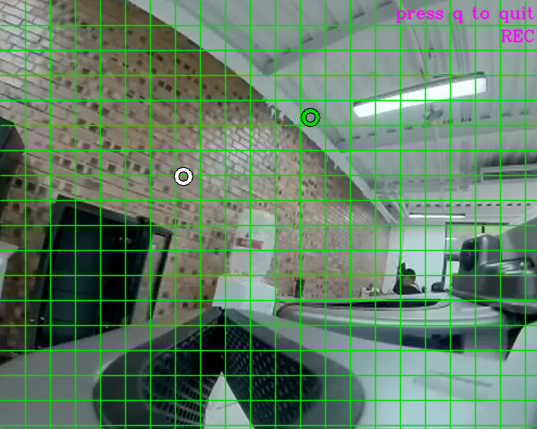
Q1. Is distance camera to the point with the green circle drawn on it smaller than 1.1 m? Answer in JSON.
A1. {"answer": false}

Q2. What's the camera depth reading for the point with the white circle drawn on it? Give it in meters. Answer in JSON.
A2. {"answer_m": 1.309}

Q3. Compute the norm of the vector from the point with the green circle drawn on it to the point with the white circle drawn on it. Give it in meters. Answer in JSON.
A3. {"answer_m": 1.936}

